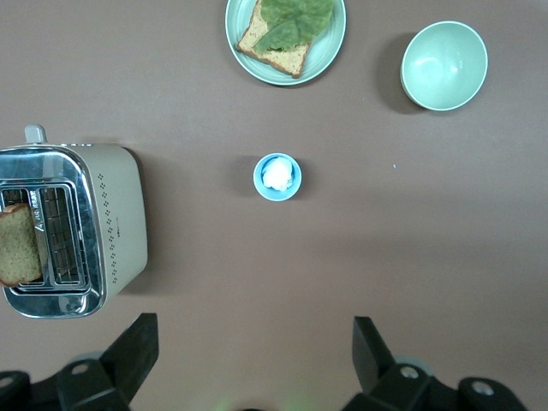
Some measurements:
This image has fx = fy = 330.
Prompt: Would you say the gripper sits to the left of the white tissue?
Response: yes

Prompt: where is the sky-blue cup at <269, 193> relative to the white tissue at <276, 170> in camera left/right, up/down, forward/back terms? Give it in cm.
Response: left 1.3 centimeters, down 3.9 centimeters, forward 0.3 centimeters

